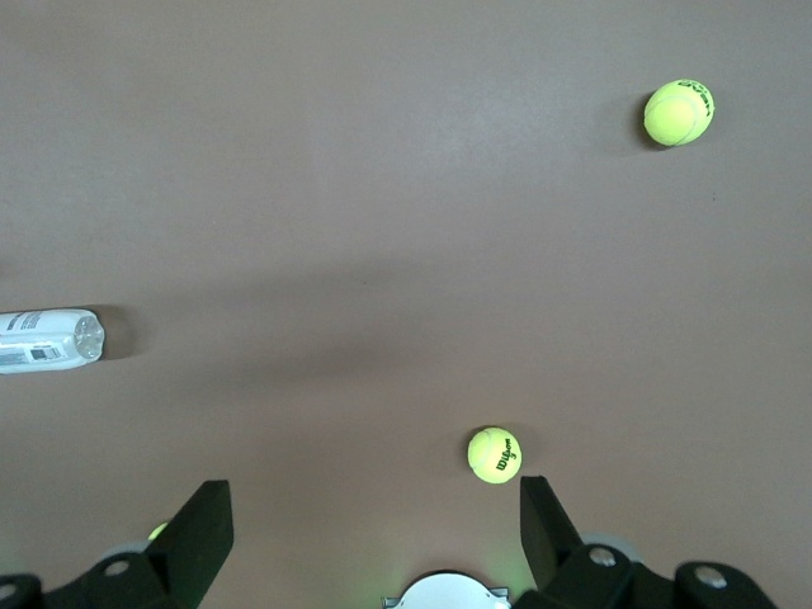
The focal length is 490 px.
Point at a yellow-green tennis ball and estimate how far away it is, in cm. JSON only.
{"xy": [680, 108], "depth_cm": 50.9}
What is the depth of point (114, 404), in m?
0.66
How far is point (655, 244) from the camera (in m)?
0.60
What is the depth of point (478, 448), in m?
0.63
